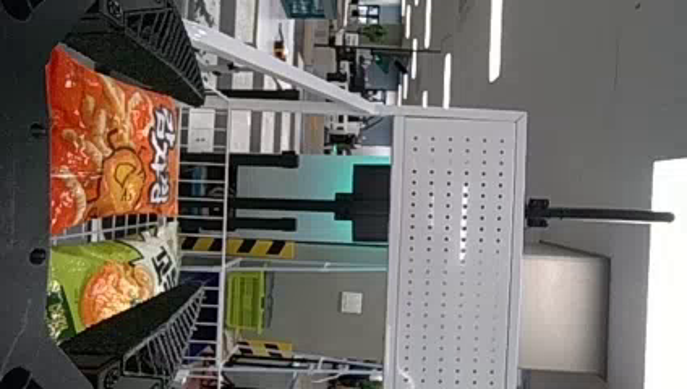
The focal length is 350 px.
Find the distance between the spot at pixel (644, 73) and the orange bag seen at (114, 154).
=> About 257.8 cm apart.
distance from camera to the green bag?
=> Somewhere near 33.1 cm.
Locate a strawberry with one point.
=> I can't find the strawberry in this picture.
